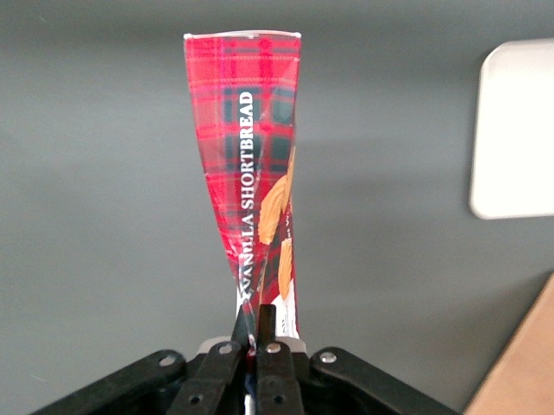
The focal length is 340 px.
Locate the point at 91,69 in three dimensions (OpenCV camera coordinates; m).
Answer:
(-0.276, -0.209, 0.488)

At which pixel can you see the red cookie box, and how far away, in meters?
(247, 147), 0.117 meters

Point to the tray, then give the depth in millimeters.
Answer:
(519, 130), 528 millimeters

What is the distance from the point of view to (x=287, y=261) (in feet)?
0.52

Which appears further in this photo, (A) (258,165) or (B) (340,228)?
(B) (340,228)

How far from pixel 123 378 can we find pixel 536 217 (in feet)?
2.21

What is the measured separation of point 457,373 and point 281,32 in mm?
680

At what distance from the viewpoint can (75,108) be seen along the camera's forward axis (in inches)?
19.70

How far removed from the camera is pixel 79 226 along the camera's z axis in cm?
54.5

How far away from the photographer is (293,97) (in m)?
0.12

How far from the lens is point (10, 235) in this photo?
0.54 m

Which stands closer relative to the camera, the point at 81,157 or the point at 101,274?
the point at 81,157

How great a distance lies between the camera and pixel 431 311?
0.60m

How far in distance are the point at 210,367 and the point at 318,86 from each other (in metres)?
0.47

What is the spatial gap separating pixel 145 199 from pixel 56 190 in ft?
0.46

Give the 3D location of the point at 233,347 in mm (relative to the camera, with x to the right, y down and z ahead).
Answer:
(-16, 47, 117)

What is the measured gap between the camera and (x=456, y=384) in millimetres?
646

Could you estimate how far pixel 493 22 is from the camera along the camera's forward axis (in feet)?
1.61
